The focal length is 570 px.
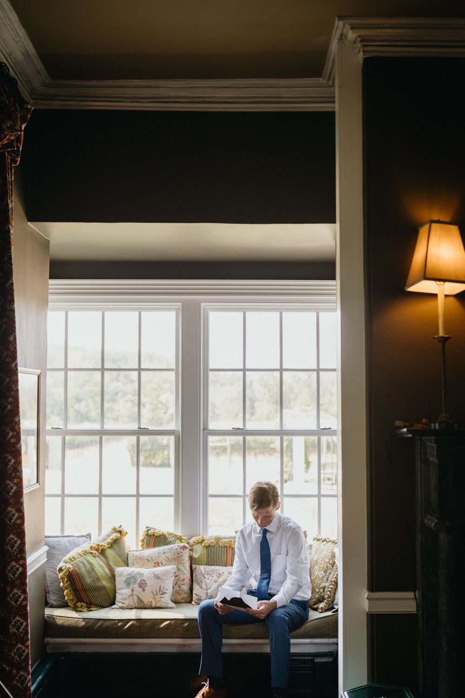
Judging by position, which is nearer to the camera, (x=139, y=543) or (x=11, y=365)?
(x=11, y=365)

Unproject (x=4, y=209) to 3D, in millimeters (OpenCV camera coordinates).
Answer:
(-971, -594, 2448)

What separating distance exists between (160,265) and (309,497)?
74.6 inches

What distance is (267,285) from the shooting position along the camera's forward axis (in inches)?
155

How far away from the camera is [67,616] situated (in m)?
3.11

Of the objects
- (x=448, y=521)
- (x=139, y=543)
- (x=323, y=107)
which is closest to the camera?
(x=448, y=521)

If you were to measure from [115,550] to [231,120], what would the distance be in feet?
8.52

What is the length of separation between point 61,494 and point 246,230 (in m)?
2.17

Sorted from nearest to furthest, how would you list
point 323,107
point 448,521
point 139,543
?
point 448,521, point 323,107, point 139,543

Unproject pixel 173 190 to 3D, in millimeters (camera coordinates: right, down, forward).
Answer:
(-312, -840, 3055)

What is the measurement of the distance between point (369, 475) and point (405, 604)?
537 mm

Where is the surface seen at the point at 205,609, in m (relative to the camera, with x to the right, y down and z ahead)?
(-0.14, 1.41, 3.04)

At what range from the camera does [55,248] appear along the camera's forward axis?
12.0ft

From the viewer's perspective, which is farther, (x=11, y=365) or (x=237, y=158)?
(x=237, y=158)

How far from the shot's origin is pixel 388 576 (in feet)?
7.66

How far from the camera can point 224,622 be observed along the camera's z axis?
3036 millimetres

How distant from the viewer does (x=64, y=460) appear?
389 centimetres

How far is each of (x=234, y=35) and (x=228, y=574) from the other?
2881 millimetres

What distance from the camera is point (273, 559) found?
327 centimetres

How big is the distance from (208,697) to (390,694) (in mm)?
1168

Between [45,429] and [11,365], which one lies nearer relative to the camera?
[11,365]

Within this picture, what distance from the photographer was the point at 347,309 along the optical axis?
2.48 m

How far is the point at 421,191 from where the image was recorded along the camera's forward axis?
2505 mm
